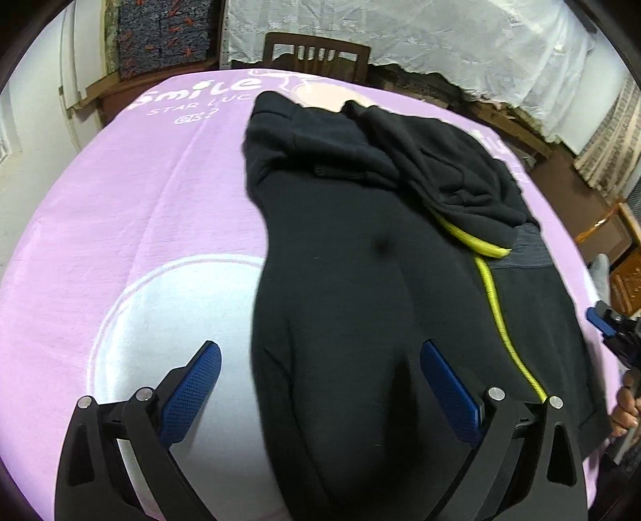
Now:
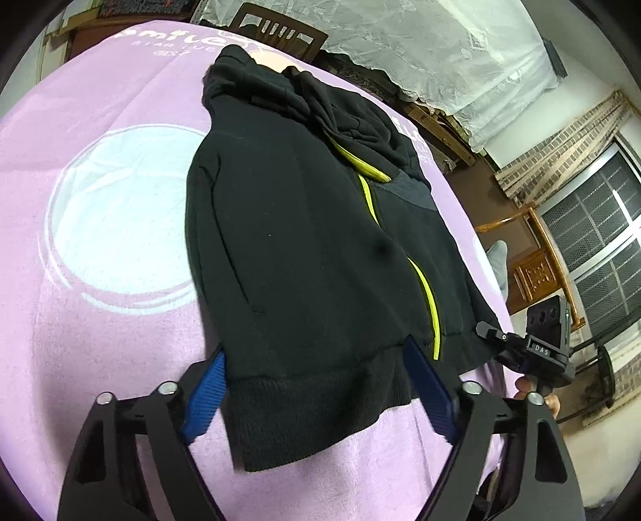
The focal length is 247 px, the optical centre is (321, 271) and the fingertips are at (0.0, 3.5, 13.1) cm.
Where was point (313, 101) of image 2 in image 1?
[399, 157]
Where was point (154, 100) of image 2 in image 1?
[182, 204]
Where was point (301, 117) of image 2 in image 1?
[388, 183]
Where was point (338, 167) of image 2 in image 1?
[452, 258]
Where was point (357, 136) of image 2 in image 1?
[469, 202]
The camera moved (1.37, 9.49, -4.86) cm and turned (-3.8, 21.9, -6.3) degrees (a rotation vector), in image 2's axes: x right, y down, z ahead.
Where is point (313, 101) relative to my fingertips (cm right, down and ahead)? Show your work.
Match in image 1: (399, 157)
Lens distortion: too large to triangulate
Depth by eye ~ 24.5 cm
Right of the camera ~ -1.0 cm
Down from the camera ~ -20.4 cm
Offset = (right, down, depth) - fingertips = (-1.0, -20.4, 24.5) - (0.0, 3.5, 13.1) = (-1.0, -23.9, 11.4) cm
Between the fingers? no
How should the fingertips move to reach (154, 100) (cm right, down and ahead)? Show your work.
Match in image 1: (182, 204)
Lens distortion: too large to triangulate
Depth by eye ~ 15.0 cm
Right of the camera ~ -16.0 cm
Down from the camera ~ -16.3 cm
Offset = (right, down, depth) - fingertips = (-16.0, -16.3, 15.0) - (0.0, 3.5, 13.1) = (-16.0, -19.8, 1.9) cm
Between the fingers? no
